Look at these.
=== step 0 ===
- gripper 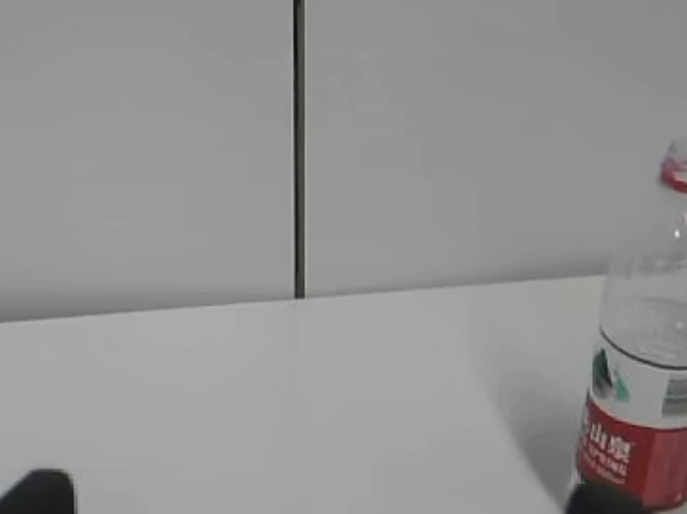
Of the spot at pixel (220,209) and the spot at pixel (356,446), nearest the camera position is the spot at pixel (356,446).
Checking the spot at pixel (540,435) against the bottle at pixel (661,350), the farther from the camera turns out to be the spot at pixel (540,435).
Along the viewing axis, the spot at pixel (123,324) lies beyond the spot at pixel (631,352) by 25.8 centimetres.
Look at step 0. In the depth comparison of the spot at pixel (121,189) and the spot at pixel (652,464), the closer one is the spot at pixel (652,464).
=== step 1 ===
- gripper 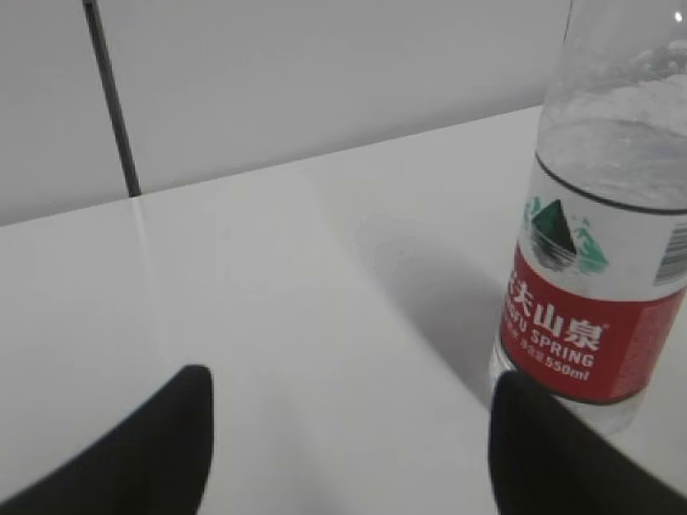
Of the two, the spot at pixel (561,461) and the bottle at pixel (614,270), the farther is the bottle at pixel (614,270).
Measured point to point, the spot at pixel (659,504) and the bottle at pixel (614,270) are 14.9 centimetres apart.
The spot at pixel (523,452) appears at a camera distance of 10.2 centimetres.
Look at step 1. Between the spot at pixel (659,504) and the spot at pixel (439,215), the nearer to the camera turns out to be the spot at pixel (659,504).
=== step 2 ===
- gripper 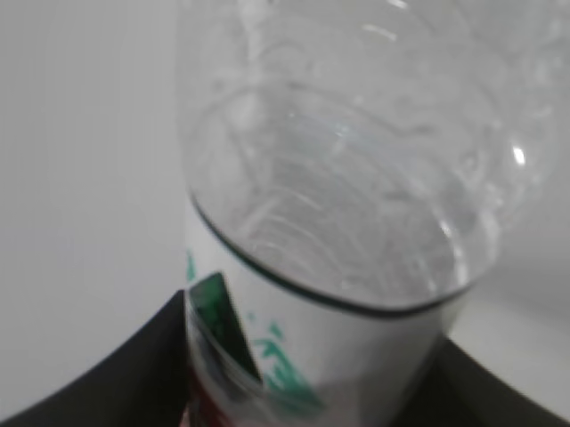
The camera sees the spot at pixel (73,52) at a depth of 29.6 centimetres.
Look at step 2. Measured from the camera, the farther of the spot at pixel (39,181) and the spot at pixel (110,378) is the spot at pixel (39,181).
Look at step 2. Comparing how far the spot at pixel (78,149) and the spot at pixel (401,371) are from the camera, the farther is the spot at pixel (78,149).
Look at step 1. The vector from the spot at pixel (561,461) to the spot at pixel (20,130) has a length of 41.8 centimetres.
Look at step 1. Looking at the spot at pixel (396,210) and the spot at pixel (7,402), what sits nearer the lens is the spot at pixel (7,402).
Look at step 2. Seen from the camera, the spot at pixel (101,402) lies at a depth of 7.0 centimetres.
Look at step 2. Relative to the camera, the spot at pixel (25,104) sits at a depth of 28.6 centimetres.
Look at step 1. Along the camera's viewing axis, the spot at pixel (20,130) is 40.4 centimetres out.
